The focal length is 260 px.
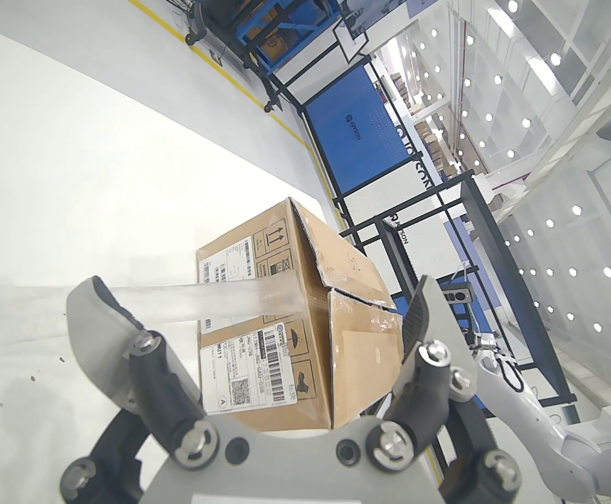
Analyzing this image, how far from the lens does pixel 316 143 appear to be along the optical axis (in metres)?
3.704

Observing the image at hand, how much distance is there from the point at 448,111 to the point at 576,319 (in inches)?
175.90

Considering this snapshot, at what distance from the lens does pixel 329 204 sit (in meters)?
3.328

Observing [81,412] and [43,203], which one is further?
[43,203]

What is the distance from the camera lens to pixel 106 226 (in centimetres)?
26.7

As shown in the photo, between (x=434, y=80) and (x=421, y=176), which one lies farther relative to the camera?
(x=434, y=80)

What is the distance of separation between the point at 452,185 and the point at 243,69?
8.368 ft

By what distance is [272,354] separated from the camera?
0.772 ft

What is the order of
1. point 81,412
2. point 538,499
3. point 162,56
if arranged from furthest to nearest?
point 538,499 → point 162,56 → point 81,412

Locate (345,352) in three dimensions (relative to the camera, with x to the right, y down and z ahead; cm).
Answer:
(3.7, 9.3, 23.6)

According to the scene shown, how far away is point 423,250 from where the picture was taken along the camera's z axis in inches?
117.38

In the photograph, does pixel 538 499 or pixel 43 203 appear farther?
pixel 538 499

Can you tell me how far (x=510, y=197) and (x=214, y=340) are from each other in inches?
236.76

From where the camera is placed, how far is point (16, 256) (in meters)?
0.190

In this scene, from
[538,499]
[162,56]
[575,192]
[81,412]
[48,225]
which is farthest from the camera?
[575,192]

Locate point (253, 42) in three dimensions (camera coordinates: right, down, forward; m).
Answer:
(-0.504, -2.034, 2.528)

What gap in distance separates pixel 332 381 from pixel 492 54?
584.4 cm

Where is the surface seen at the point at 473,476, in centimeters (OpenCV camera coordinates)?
(4.2, 5.6, 6.0)

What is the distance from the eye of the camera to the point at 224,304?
0.900 ft

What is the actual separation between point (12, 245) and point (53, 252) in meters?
0.029

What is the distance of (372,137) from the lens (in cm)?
333.2

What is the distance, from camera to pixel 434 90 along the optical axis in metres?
4.808

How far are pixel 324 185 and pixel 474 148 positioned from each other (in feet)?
11.614
